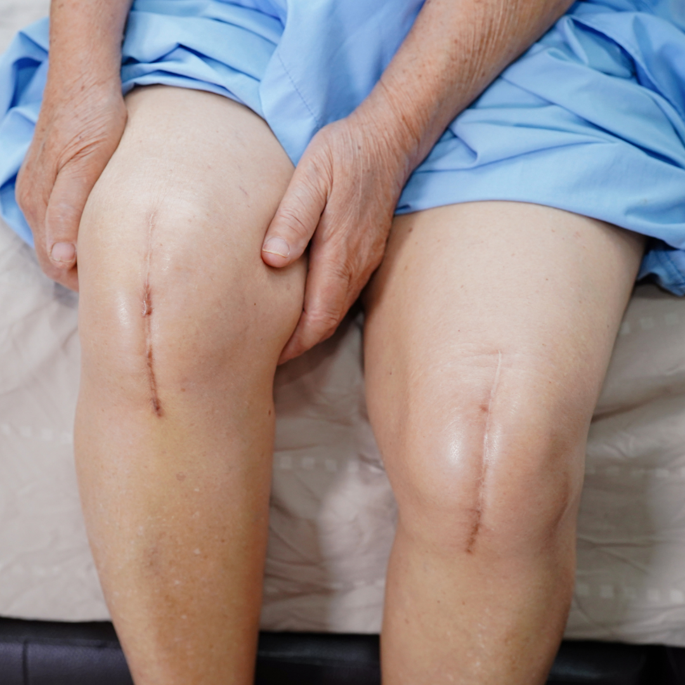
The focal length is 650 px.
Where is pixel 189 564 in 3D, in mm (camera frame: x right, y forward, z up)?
(-141, 596, -204)

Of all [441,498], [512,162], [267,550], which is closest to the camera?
[441,498]

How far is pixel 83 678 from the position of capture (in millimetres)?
837

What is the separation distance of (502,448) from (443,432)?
50 mm

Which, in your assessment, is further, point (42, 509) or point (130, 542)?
point (42, 509)

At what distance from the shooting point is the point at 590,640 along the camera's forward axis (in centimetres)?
81

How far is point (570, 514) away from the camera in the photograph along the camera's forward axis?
59cm

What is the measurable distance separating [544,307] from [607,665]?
1.70 ft

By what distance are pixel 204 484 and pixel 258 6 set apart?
0.53 meters

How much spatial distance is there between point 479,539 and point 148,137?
478mm

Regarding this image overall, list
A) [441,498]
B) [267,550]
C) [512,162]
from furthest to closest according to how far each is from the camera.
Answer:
1. [267,550]
2. [512,162]
3. [441,498]

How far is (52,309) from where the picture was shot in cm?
80

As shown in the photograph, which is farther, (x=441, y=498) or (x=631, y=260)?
(x=631, y=260)

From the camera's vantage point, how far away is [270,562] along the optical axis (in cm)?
79

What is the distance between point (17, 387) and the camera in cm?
78

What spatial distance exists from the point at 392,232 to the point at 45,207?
371 millimetres

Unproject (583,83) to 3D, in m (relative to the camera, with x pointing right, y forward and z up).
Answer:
(0.25, 0.67, 0.27)

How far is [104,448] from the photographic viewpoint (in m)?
0.59

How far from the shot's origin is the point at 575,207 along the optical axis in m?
0.64

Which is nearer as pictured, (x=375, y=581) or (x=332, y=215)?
(x=332, y=215)

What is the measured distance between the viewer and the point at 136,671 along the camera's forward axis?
0.64 m

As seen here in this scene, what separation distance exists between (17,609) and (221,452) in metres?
0.44

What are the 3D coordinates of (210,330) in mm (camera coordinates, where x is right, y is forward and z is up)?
(-113, 556, 10)
